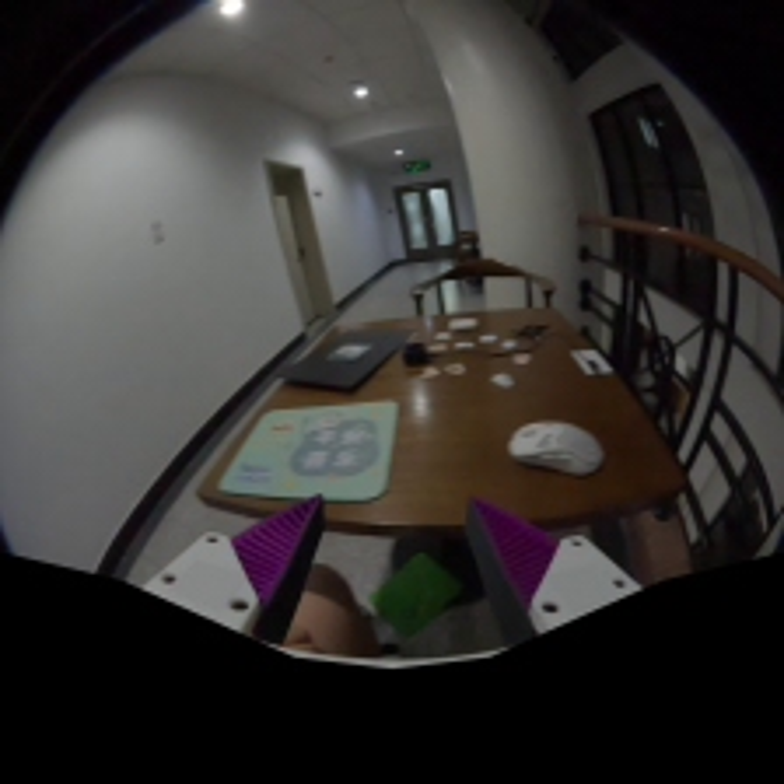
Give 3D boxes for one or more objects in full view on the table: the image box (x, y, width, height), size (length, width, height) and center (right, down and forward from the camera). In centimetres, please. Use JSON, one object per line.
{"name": "white computer mouse", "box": [508, 424, 98, 52], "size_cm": [12.8, 5.1, 3.9], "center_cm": [20.5, 7.3, 33.3]}

